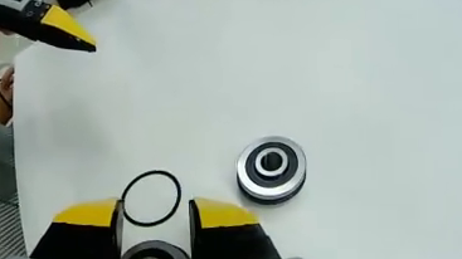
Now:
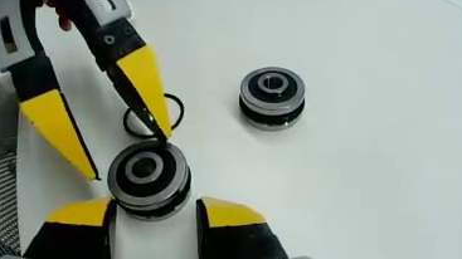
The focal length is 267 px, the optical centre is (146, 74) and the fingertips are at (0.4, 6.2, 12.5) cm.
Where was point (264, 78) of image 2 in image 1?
[261, 156]
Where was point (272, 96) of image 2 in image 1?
[271, 179]
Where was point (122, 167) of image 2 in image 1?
out of view
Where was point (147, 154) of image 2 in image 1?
out of view
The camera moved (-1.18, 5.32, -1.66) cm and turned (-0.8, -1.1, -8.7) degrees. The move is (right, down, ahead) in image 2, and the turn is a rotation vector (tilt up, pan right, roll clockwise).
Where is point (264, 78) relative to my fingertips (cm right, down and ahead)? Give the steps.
Same point in image 1: (261, 156)
Lens distortion: too large to triangulate
Depth by eye ≈ 15.4 cm
Right of the camera ≈ 7.3 cm
Down from the camera ≈ 0.2 cm
From the fingertips = (right, down, depth) - fingertips = (7.3, 0.2, 15.4) - (0.4, 6.2, 12.5) = (6.9, -6.0, 2.9) cm
If I closed now, would that point be between the fingertips? no
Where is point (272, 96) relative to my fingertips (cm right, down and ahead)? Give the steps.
Same point in image 1: (271, 179)
Lens distortion: too large to triangulate
Depth by eye ≈ 14.3 cm
Right of the camera ≈ 7.3 cm
Down from the camera ≈ 1.3 cm
From the fingertips = (right, down, depth) - fingertips = (7.3, 1.3, 14.3) - (0.4, 6.2, 12.5) = (6.9, -4.9, 1.8) cm
If I closed now, would that point be between the fingertips? no
